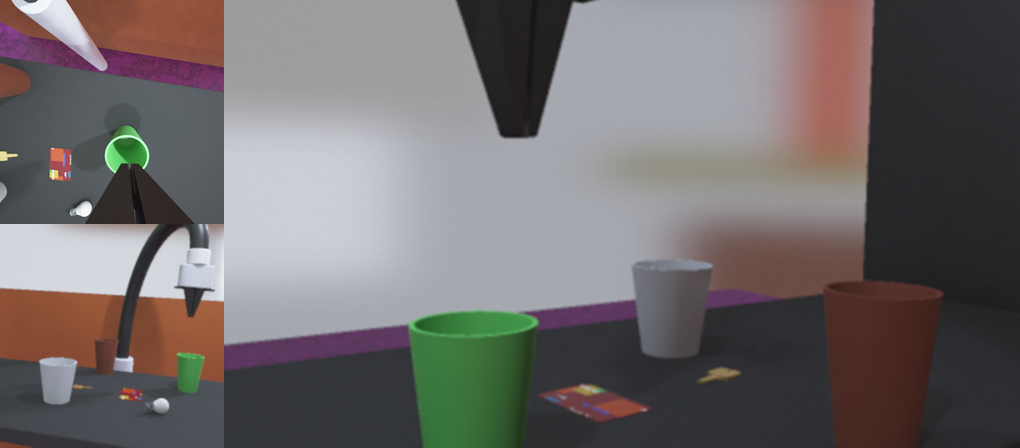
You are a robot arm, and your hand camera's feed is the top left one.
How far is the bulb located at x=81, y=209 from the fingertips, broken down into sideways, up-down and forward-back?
10.1 cm left, 22.2 cm down, 17.6 cm forward

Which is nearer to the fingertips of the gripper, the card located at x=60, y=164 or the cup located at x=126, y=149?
The cup

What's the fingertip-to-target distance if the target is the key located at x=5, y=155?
37.5 cm

